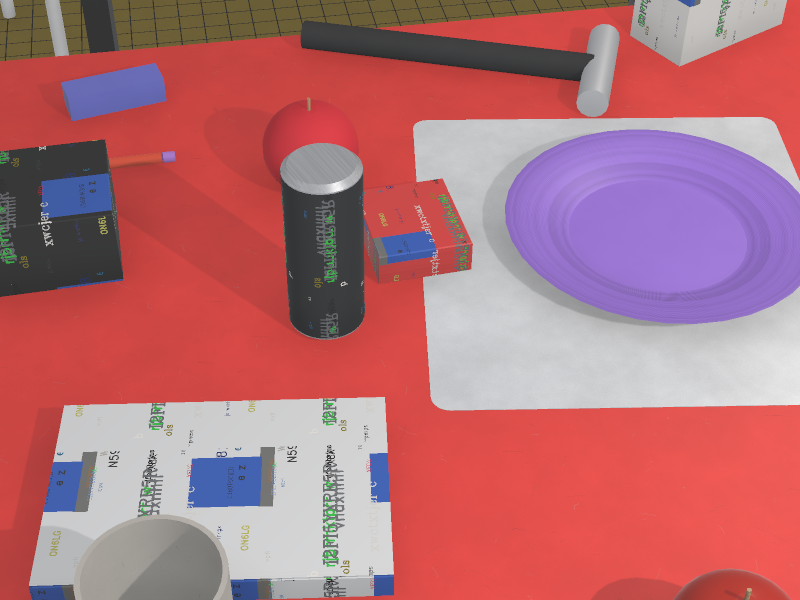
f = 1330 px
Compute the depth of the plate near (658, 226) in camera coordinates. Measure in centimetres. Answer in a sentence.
That's 101.0 cm.

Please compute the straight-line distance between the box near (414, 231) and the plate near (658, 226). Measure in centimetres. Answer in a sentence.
The distance is about 19.1 cm.

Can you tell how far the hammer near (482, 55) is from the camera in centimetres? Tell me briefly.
Maybe 116.1 cm.

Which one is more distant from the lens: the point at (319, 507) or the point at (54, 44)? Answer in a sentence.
The point at (54, 44) is farther.

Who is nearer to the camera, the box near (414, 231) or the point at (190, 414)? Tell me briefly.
The point at (190, 414), I think.

